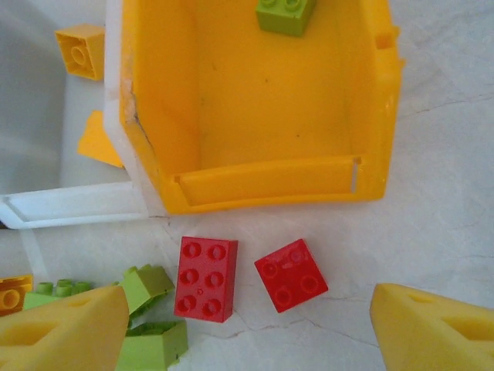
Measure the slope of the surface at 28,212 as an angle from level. ~39 degrees
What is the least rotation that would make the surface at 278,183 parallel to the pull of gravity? ~49 degrees
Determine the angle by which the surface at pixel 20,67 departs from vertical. ~0 degrees
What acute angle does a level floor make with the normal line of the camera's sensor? ~73 degrees
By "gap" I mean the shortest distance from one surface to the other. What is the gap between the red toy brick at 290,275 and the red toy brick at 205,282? ~16 mm
